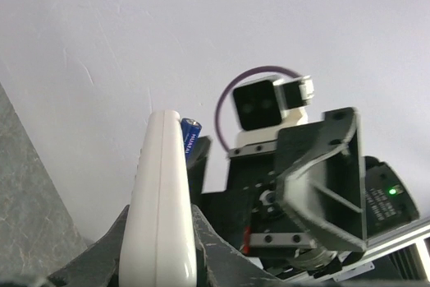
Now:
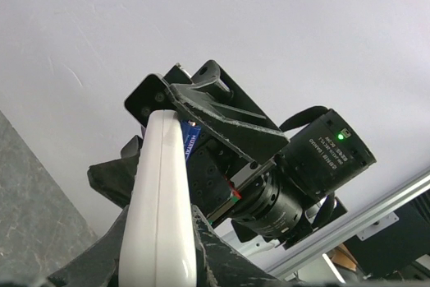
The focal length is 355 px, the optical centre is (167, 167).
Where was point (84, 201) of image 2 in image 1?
[74, 199]
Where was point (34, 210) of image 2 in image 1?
[24, 202]
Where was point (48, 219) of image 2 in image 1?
[37, 214]
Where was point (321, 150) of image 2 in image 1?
moved
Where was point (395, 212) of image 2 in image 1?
[373, 262]
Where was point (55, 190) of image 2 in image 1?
[47, 184]
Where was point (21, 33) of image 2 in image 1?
[41, 19]
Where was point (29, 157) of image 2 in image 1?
[26, 146]
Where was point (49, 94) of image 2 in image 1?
[58, 86]
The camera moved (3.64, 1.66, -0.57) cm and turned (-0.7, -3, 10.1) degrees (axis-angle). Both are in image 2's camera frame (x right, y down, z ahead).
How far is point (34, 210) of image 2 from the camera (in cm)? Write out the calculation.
Match in image 1: (24, 202)
Lens distortion: small
Without the rotation = (24, 202) rotated by (0.7, 3, -10.1) degrees = (53, 219)
Parallax in x = 53 - 34 = 19 px
Pixels from centre = 53 - 167 = -114 px
Depth = (focal length * move right - pixels from centre * move ahead) / parallax = (355 * 3.64 - (-114) * (-0.57)) / 19 = (1292.2 - 64.98) / 19 = 1227.22 / 19 = 64.6 cm
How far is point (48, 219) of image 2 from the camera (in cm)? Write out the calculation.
Match in image 1: (37, 214)
Lens distortion: small
Without the rotation = (37, 214) rotated by (0.7, 3, -10.1) degrees = (67, 229)
Parallax in x = 67 - 48 = 19 px
Pixels from centre = 67 - 167 = -100 px
Depth = (focal length * move right - pixels from centre * move ahead) / parallax = (355 * 3.64 - (-100) * (-0.57)) / 19 = (1292.2 - 57) / 19 = 1235.2 / 19 = 65.0 cm
